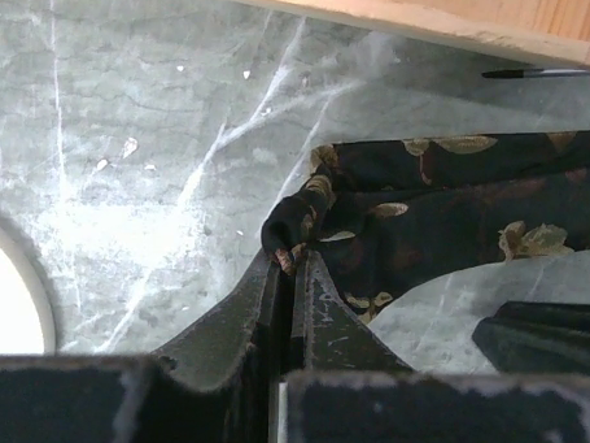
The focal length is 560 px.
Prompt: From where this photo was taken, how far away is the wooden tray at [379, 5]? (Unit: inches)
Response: It's roughly 5.5 in from the lens.

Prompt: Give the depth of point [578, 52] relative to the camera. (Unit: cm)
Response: Roughly 14.1 cm.

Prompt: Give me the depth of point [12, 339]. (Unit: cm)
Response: The depth is 21.7 cm.

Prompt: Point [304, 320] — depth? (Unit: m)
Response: Close to 0.095 m.

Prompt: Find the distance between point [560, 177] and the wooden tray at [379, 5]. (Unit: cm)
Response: 9.4 cm or so.

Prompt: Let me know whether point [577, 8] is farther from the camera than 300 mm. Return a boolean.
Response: false

